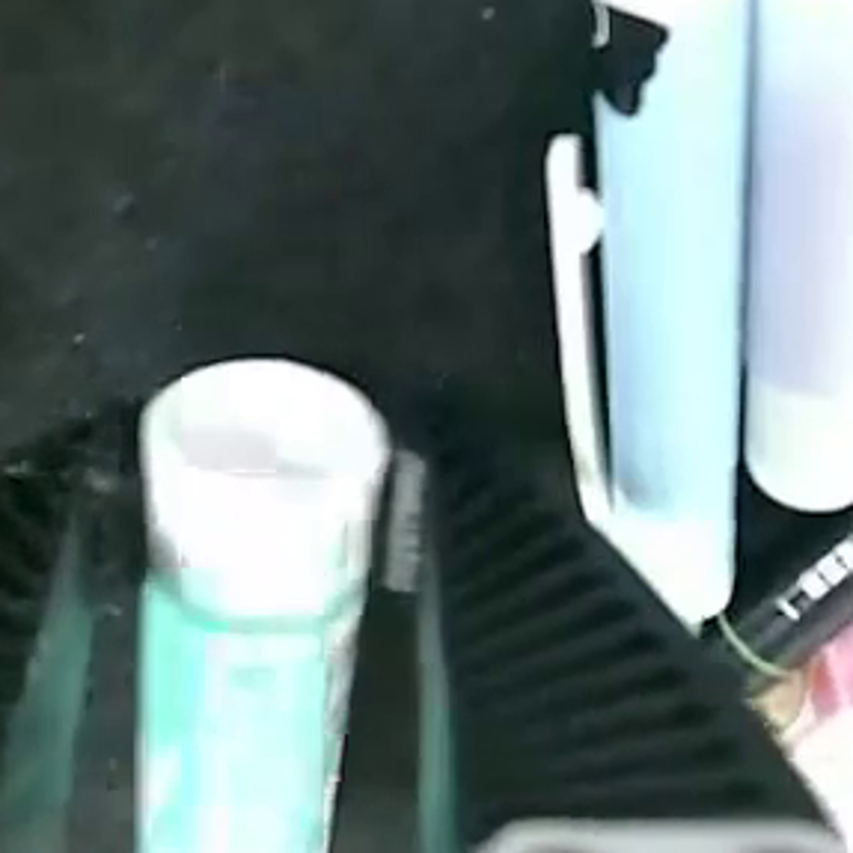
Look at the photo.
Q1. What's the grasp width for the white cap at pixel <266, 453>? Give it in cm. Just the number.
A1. 2.0

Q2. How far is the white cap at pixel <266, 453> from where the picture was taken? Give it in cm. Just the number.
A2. 11.8

